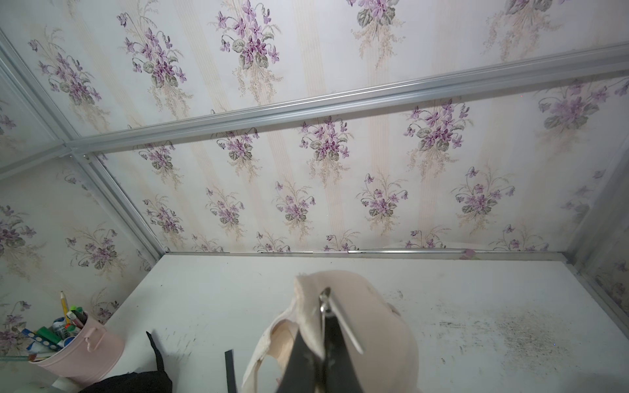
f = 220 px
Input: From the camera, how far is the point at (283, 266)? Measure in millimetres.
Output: 627
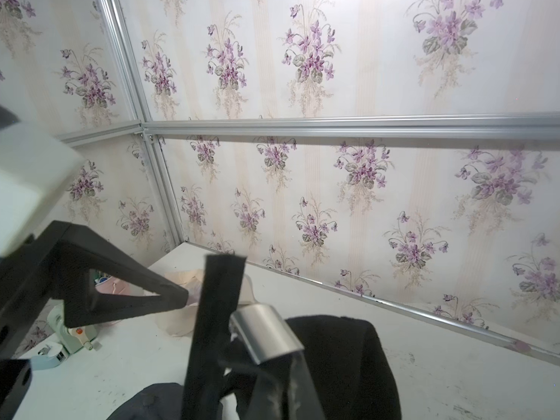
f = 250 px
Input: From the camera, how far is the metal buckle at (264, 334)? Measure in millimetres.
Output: 85
